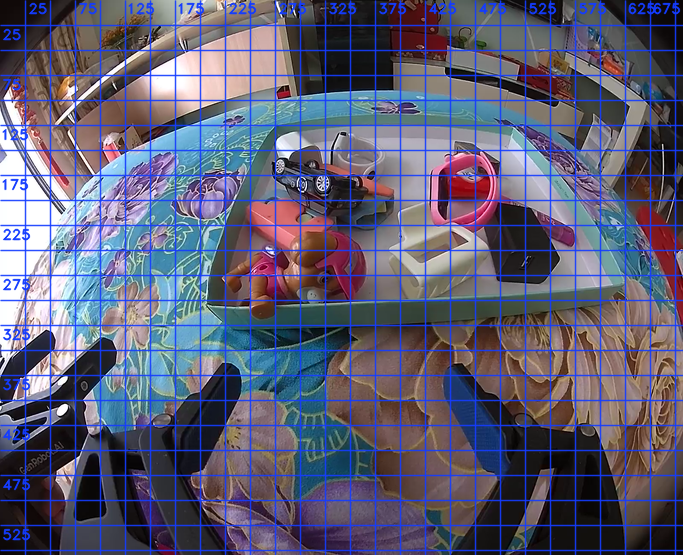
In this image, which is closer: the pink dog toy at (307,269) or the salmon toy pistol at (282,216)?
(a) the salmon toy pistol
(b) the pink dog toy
b
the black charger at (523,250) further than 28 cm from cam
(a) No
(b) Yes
a
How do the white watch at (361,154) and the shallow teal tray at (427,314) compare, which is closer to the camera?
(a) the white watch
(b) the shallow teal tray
b
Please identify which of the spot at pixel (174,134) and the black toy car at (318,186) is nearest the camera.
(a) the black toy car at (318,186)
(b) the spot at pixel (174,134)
a
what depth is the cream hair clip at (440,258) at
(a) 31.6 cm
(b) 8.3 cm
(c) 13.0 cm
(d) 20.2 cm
c
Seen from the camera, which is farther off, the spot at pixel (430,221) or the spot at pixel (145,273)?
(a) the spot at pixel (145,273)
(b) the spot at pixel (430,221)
a
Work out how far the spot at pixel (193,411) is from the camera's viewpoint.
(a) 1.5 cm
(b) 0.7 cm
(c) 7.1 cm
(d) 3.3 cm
c
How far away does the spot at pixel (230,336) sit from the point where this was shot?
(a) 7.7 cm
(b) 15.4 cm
b
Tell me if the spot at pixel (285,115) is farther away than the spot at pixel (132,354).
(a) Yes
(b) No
a
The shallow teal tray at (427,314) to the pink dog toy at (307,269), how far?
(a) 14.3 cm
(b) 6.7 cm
b
